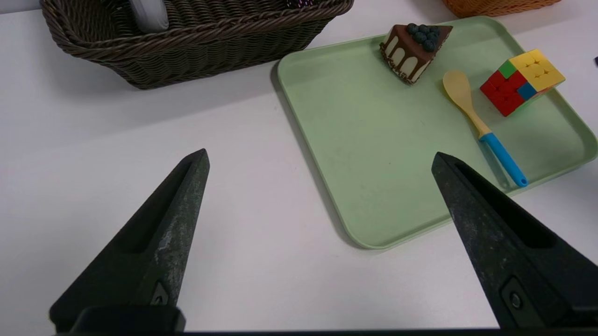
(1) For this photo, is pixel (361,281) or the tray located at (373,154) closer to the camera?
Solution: Pixel (361,281)
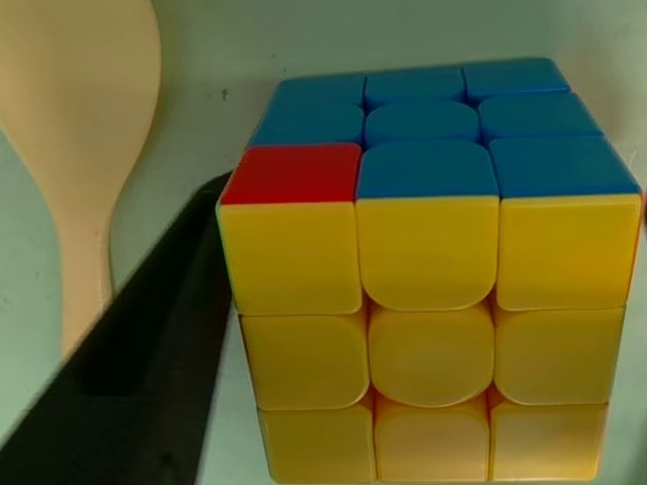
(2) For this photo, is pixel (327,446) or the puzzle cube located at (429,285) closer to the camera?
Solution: The puzzle cube located at (429,285)
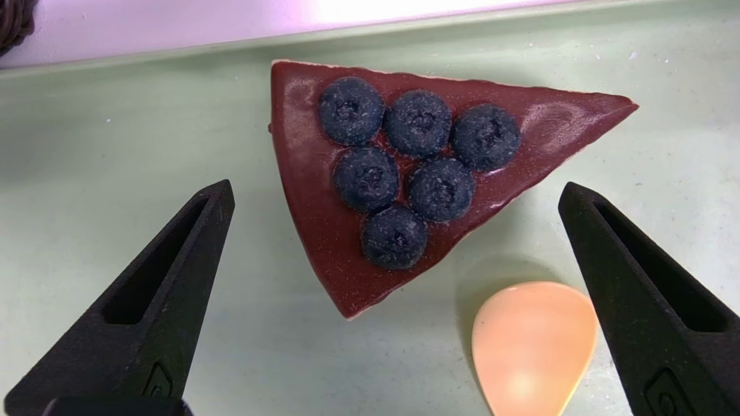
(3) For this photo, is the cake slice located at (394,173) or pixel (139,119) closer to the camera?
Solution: The cake slice located at (394,173)
